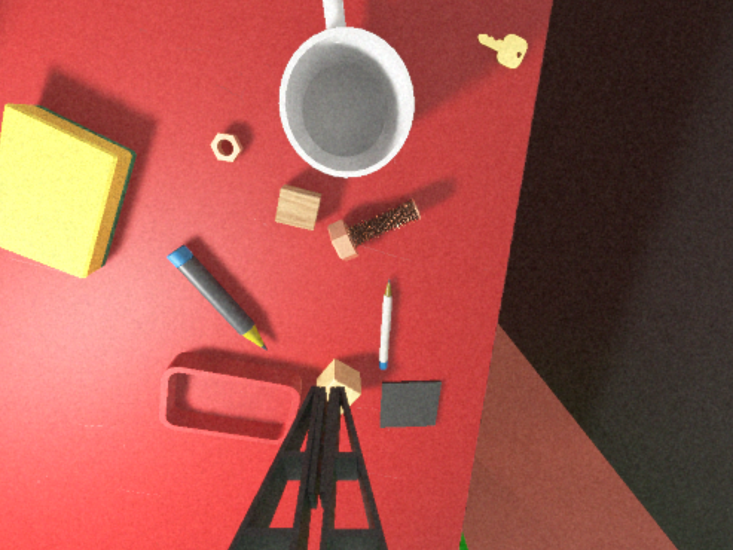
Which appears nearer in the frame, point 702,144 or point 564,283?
point 702,144

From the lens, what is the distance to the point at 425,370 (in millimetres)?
377

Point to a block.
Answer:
(298, 207)

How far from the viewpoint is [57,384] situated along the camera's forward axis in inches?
13.75

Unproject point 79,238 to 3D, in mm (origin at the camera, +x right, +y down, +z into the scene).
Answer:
(-223, -28, 262)

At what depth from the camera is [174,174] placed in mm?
275

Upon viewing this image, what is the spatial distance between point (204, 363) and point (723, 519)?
0.72 m

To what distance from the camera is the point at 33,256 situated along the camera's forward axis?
26.5 centimetres

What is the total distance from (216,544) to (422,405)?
36.9 cm

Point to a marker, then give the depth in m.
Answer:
[214, 293], 0.303 m

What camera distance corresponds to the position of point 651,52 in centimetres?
55.9

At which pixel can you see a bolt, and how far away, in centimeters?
(375, 226), 28.2 centimeters

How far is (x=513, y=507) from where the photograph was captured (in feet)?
6.21

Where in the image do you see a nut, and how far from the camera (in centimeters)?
(220, 152), 26.4 centimeters

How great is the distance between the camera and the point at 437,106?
26.9 centimetres

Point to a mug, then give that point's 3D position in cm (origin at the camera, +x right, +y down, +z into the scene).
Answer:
[345,97], at (-1.5, -13.5, 25.8)

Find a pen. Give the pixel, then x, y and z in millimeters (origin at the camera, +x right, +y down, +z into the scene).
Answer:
(385,327), at (20, 53, 340)

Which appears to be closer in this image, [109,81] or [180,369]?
[109,81]

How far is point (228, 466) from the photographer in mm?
416

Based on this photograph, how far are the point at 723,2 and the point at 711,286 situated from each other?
0.38 m

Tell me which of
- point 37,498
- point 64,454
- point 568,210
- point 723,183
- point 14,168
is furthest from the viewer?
point 568,210

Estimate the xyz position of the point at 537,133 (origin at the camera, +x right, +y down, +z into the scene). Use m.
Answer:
(0.444, -0.367, 0.886)
